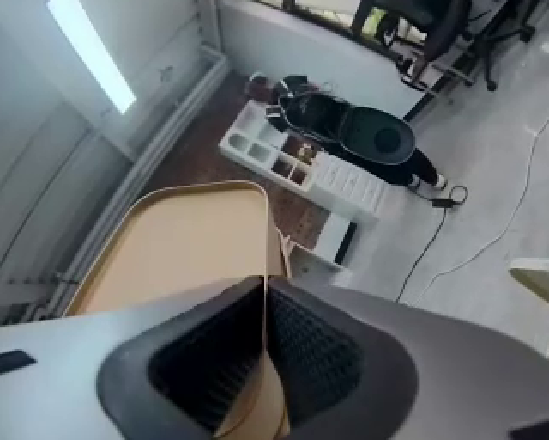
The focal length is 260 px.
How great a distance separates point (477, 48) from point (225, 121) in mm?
2606

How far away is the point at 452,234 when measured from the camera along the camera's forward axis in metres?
1.29

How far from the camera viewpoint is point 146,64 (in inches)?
79.33

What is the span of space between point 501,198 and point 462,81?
122.7 centimetres

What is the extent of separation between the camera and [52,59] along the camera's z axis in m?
1.19

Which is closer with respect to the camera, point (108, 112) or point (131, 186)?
point (108, 112)

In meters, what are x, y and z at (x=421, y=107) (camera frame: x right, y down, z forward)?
(1.489, -1.039, 2.223)

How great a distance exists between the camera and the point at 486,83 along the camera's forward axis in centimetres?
128.4

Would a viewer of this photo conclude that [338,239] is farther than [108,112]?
Yes

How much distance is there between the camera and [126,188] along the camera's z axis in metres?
2.37

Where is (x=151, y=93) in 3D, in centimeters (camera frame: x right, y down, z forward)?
(-131.0, -127.2, 232.6)

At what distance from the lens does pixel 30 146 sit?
4.768 feet

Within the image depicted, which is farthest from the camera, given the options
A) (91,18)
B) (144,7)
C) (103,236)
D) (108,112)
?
(103,236)

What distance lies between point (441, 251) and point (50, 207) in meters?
2.98

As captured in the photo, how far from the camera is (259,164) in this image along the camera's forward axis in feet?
8.62

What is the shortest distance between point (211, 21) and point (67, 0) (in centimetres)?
176.7

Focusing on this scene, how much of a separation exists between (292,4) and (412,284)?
8.621 feet

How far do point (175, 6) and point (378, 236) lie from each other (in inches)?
113.26

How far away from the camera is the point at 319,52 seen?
2.15 m

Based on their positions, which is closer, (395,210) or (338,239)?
(395,210)

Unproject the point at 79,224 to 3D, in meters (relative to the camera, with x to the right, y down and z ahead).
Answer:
(-2.054, 0.153, 2.417)

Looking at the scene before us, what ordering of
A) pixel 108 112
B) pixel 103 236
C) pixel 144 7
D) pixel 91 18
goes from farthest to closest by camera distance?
1. pixel 103 236
2. pixel 108 112
3. pixel 144 7
4. pixel 91 18

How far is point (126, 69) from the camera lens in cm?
184.7
